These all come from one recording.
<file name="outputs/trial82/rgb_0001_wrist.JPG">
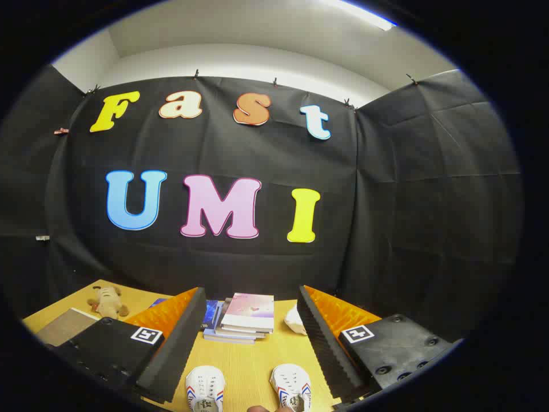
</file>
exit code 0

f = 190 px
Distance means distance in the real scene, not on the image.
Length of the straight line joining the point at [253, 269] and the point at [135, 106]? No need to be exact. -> About 50 in.
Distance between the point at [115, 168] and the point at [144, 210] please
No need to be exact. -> ~13 in
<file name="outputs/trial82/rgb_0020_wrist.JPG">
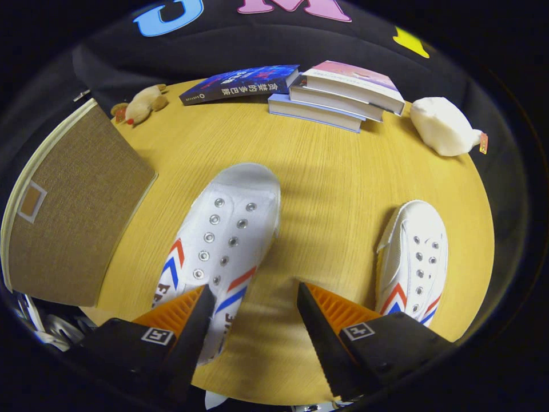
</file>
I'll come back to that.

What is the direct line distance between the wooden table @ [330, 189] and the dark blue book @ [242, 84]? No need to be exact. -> Around 11 in.
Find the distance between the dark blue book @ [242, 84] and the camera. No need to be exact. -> The depth is 11 in.
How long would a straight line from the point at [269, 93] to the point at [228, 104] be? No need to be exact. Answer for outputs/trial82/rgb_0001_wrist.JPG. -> Approximately 11 in.
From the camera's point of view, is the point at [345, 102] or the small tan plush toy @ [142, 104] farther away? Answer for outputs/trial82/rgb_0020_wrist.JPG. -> The more distant is the small tan plush toy @ [142, 104].
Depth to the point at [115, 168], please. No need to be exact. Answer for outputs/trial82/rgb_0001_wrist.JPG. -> I'd say 28 in.
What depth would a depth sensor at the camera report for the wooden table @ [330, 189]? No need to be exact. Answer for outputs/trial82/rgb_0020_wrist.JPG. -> It's about 9 in away.
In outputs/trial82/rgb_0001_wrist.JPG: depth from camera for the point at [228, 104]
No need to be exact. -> Approximately 35 in.
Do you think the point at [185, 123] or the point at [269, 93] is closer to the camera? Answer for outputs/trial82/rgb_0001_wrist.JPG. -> The point at [185, 123], by the look of it.
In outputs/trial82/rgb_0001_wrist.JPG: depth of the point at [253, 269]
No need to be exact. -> Close to 34 in.
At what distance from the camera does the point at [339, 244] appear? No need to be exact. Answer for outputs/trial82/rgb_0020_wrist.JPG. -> 7 in.
